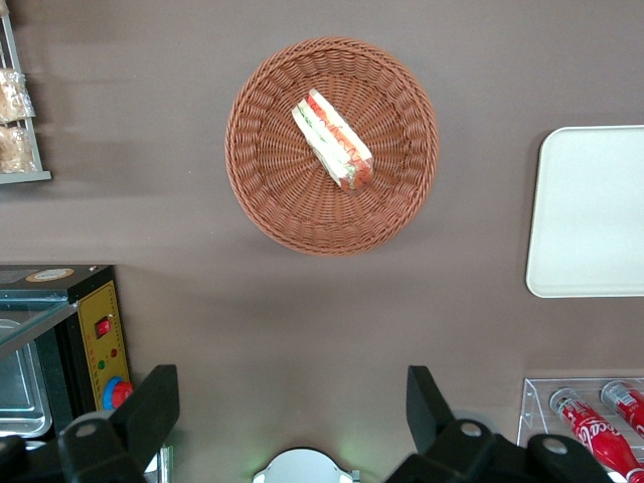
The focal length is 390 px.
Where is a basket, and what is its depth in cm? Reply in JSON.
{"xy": [264, 192], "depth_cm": 59.4}
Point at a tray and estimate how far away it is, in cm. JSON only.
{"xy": [589, 211], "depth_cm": 59.9}
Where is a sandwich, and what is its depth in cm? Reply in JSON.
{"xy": [331, 139], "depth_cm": 49.6}
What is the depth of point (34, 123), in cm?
58.7
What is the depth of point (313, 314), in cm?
65.6
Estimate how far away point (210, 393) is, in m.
0.700
